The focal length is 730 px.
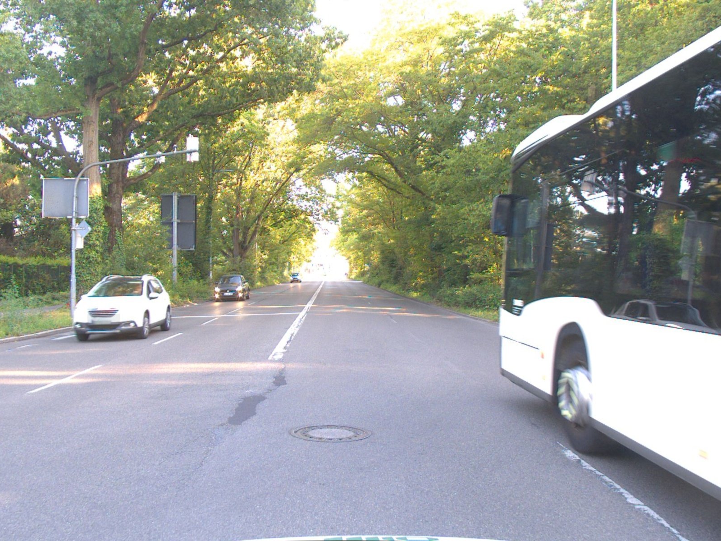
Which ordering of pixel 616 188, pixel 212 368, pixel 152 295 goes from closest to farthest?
1. pixel 616 188
2. pixel 212 368
3. pixel 152 295

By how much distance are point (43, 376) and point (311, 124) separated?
32.4 meters

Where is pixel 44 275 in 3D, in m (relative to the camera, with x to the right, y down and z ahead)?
(-17.73, 0.25, 40.43)

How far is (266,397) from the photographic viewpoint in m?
8.68

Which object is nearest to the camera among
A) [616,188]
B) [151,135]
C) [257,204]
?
[616,188]

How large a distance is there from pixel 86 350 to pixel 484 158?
1819cm

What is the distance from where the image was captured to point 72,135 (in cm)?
3643

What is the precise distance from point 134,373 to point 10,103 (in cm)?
1339

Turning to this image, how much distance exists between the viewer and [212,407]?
798cm

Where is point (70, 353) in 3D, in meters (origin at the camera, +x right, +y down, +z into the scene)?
(-5.88, 1.60, 14.60)

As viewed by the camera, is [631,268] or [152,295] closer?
[631,268]

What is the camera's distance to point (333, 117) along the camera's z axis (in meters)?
46.2

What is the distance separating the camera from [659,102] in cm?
509

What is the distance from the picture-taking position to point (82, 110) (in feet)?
86.0

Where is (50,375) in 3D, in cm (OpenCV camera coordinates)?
(-489, 157, 1136)

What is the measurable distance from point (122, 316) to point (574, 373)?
13.9 meters

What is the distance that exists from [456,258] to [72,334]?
66.6 ft

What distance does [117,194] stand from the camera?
102 feet

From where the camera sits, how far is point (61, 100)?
26.6 m

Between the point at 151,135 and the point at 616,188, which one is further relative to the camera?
the point at 151,135

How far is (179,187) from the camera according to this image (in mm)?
47728

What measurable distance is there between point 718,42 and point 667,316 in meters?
1.63

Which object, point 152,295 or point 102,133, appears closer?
point 152,295
